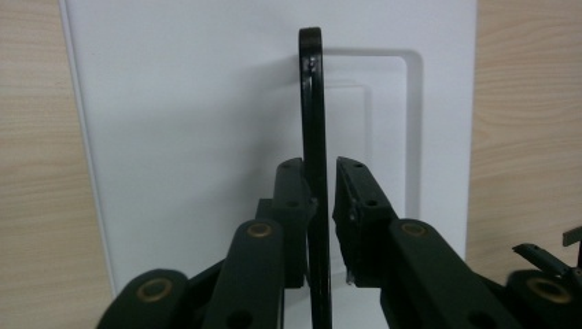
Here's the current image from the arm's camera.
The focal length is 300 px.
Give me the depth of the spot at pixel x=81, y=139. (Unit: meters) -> 0.223 meters
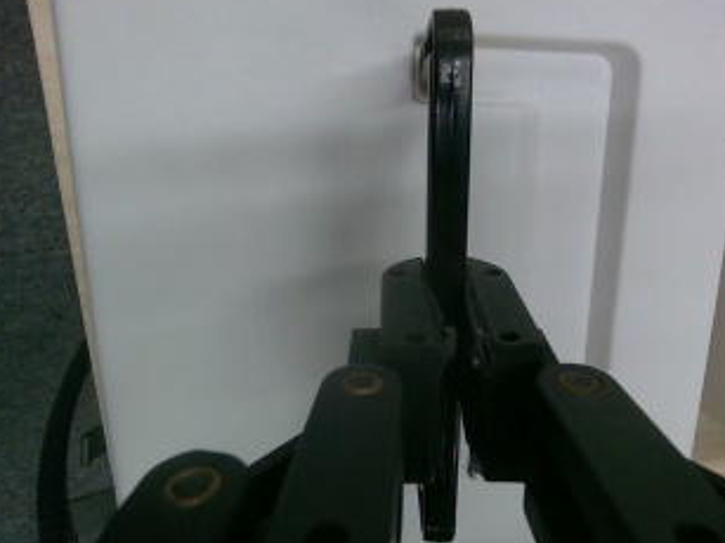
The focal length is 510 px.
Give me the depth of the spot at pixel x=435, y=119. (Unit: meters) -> 0.091 meters
